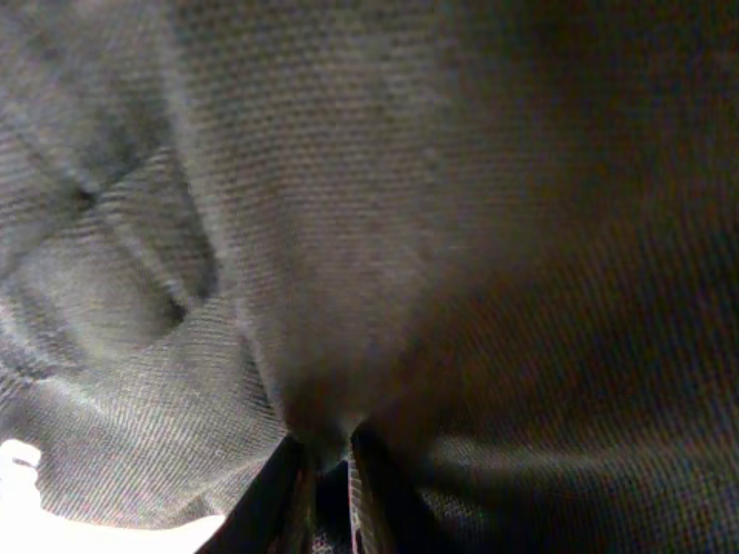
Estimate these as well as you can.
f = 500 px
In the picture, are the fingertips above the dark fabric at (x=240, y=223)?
no
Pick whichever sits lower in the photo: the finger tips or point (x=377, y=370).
the finger tips
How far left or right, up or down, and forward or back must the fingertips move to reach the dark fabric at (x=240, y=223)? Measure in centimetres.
1.5 cm to the left; 4.4 cm up; 0.8 cm forward
